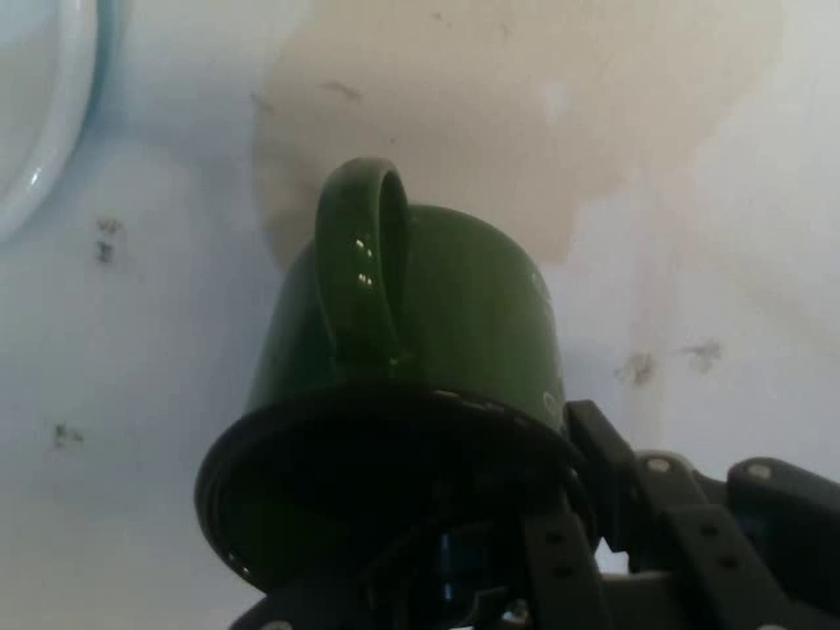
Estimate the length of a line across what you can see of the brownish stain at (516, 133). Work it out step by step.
Physical size ≈ 13.7 cm
Endpoints: (256, 133), (713, 133)
Size in pixels = 713 - 256 = 457 px
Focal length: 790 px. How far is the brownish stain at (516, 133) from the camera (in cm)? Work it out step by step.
Depth = focal length × physical size / size in pixels = 790 × 13.7 / 457 = 23.7 cm
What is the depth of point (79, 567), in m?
0.30
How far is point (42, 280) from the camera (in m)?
0.26
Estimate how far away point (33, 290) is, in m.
0.26
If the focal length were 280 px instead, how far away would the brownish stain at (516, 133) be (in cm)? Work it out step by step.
Depth = focal length × physical size / size in pixels = 280 × 13.7 / 457 = 8.4 cm
